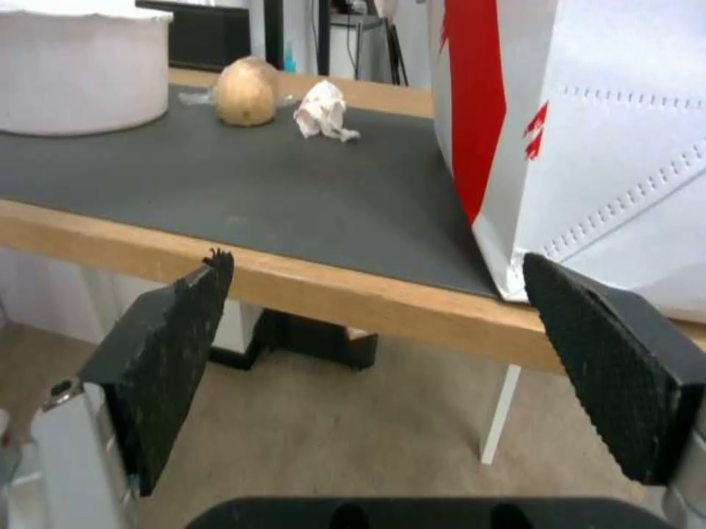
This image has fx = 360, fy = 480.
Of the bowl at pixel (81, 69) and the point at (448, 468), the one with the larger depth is the point at (448, 468).
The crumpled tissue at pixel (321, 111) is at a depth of 45.8 centimetres.
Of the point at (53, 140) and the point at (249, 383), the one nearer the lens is the point at (53, 140).
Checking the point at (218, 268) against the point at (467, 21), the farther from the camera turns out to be the point at (467, 21).
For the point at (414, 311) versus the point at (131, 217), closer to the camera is the point at (414, 311).
